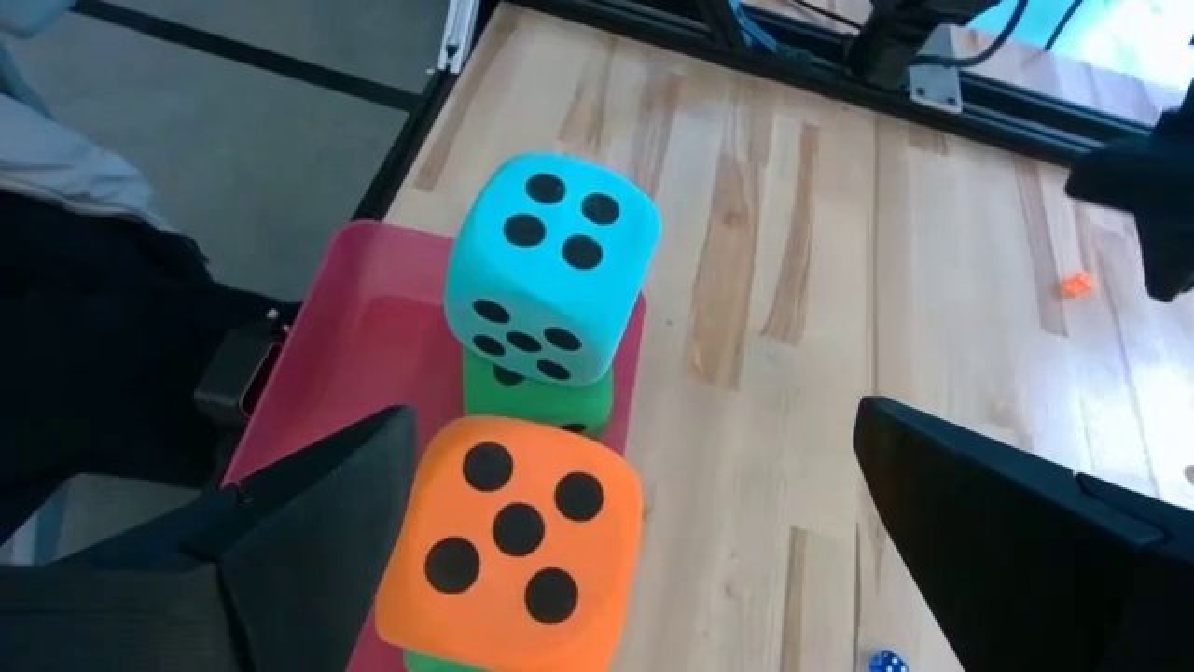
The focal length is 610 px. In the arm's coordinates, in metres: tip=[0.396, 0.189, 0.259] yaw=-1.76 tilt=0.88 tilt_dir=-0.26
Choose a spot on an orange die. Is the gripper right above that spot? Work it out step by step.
Orange die: pixel (504, 594)
Spot straight below the gripper: (596, 548)
Gap right in the image ≈ -0.029 m
Gap up in the image ≈ -0.015 m
Image right, in the arm's axes = (cos(yaw), sin(yaw)) = (cos(-1.76), sin(-1.76)) = (-0.188, -0.982)
Image up, in the arm's axes = (-sin(yaw), cos(yaw)) = (0.982, -0.188)
Move = gap right · image right + gap up · image up = -0.029 · (-0.188, -0.982) + (-0.015) · (0.982, -0.188) = (-0.009, 0.031) m
Goal = tip + move = (0.396, 0.189) + (-0.009, 0.031) = (0.387, 0.220) m
Distance to move = √((-0.009)² + 0.031²) = 0.032 m
Lined up (within 0.02 m)? 0.032 ≥ 0.02, so no
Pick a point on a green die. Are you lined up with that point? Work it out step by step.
Green die: pixel (508, 394)
Spot straight below the gripper: (596, 548)
Gap right in the image ≈ -0.037 m
Gap up in the image ≈ 0.088 m
Image right, in the arm's axes = (cos(yaw), sin(yaw)) = (cos(-1.76), sin(-1.76)) = (-0.188, -0.982)
Image up, in the arm's axes = (-sin(yaw), cos(yaw)) = (0.982, -0.188)
Move = gap right · image right + gap up · image up = -0.037 · (-0.188, -0.982) + 0.088 · (0.982, -0.188) = (0.093, 0.020) m
Goal = tip + move = (0.396, 0.189) + (0.093, 0.020) = (0.489, 0.209) m
Distance to move = √(0.093² + 0.020²) = 0.095 m
Lined up (within 0.02 m)? 0.095 ≥ 0.02, so no
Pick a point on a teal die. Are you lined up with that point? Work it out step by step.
Teal die: pixel (556, 239)
Spot straight below the gripper: (596, 548)
Gap right in the image ≈ -0.017 m
Gap up in the image ≈ 0.122 m
Image right, in the arm's axes = (cos(yaw), sin(yaw)) = (cos(-1.76), sin(-1.76)) = (-0.188, -0.982)
Image up, in the arm's axes = (-sin(yaw), cos(yaw)) = (0.982, -0.188)
Move = gap right · image right + gap up · image up = -0.017 · (-0.188, -0.982) + 0.122 · (0.982, -0.188) = (0.123, -0.006) m
Goal = tip + move = (0.396, 0.189) + (0.123, -0.006) = (0.519, 0.183) m
Distance to move = √(0.123² + (-0.006)²) = 0.123 m
Lined up (within 0.02 m)? 0.123 ≥ 0.02, so no
